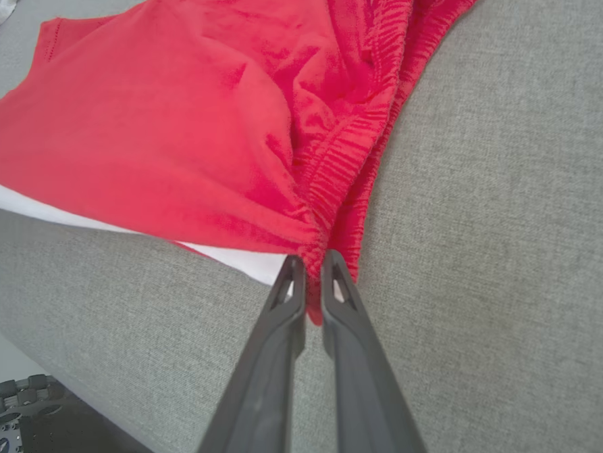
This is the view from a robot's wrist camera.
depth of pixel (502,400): 10.5 centimeters
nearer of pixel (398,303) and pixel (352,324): pixel (352,324)
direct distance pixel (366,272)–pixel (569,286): 7.1 centimeters
